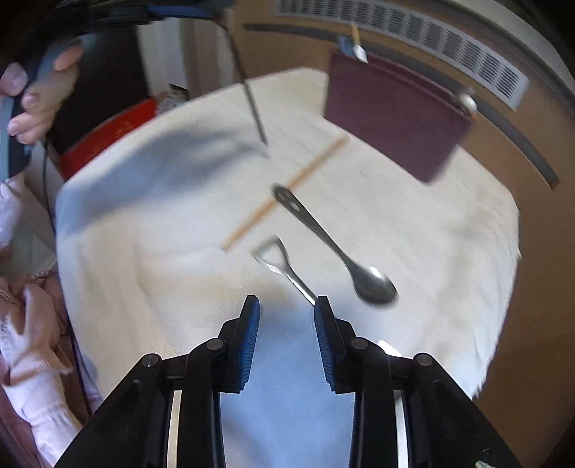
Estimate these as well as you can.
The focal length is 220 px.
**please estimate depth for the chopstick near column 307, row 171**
22.0 centimetres

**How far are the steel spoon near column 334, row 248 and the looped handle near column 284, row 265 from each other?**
4.3 centimetres

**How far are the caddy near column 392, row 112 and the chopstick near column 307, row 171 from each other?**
11.7 centimetres

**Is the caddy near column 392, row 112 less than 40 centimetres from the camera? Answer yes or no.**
yes

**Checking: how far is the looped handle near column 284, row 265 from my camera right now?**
16.8 centimetres

